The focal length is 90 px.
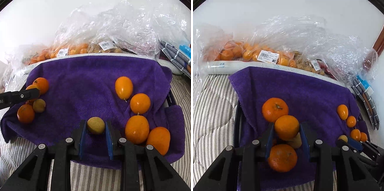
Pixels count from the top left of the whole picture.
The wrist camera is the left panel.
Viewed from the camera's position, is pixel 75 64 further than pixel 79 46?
No

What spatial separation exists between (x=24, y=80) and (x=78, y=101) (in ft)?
0.94

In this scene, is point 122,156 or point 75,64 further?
point 75,64

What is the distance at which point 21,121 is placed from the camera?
0.406 feet

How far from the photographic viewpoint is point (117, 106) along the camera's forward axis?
13.9 cm

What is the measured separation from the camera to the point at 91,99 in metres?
0.16

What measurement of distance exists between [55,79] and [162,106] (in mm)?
239

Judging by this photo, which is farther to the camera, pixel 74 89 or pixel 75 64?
pixel 75 64

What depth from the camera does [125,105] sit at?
0.14 meters

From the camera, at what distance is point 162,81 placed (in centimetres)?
13.4

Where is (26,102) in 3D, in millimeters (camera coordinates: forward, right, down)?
(152, -148, 14)

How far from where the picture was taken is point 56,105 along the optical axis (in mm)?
162

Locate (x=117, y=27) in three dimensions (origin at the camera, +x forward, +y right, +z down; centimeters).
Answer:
(22.5, 7.1, -22.2)

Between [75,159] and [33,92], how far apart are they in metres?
0.13

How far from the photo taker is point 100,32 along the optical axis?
0.26m

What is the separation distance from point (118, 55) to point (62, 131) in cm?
20.7

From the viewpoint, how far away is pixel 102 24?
244mm
